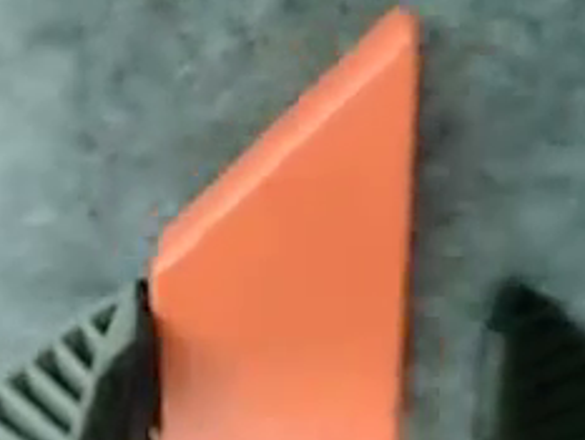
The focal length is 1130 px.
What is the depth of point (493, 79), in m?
0.11
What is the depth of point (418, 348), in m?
0.12
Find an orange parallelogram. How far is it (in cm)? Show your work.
Pixel: (284, 313)
Endpoints: (159, 329), (407, 339)
Apparent size = √((407 − 159)² + (339 − 329)²) = 248 px
Real size ≈ 2.5 cm
Distance from the camera = focal length × real size / apparent size = 1130 × 2.5 / 248 = 11.4 cm
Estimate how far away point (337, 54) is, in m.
0.11
